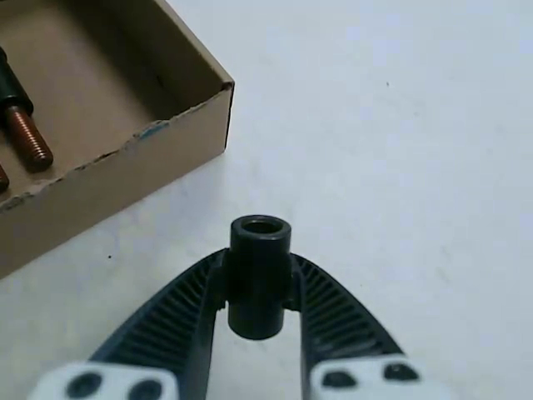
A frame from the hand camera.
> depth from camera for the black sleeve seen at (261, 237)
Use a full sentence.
The image puts the black sleeve seen at (261, 237) at a depth of 11.7 cm.
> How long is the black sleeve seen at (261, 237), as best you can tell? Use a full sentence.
Taking its longest dimension, the black sleeve seen at (261, 237) measures about 4.2 cm.
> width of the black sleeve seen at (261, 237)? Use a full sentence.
Width-wise, the black sleeve seen at (261, 237) comes in at 2.1 cm.
